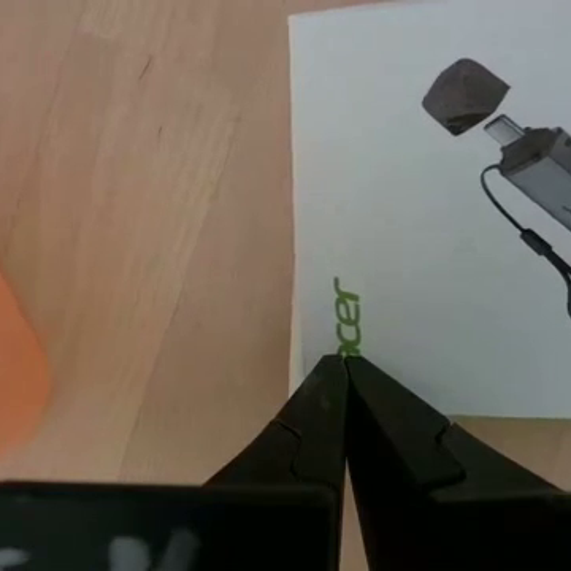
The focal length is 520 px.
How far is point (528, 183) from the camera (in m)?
0.094
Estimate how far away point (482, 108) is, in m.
0.096
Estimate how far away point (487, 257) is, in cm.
9.6
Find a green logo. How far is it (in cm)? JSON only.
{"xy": [348, 300], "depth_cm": 10.3}
